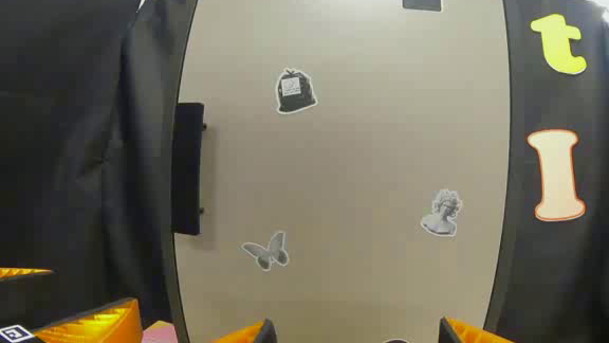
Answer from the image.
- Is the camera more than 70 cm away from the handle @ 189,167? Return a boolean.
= False
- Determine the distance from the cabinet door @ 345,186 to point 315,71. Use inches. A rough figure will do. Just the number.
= 5
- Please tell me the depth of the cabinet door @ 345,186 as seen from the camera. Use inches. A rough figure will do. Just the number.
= 13
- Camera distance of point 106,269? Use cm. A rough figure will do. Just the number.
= 100
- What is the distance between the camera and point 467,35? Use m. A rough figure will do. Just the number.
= 0.30
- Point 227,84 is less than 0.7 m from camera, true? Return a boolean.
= True
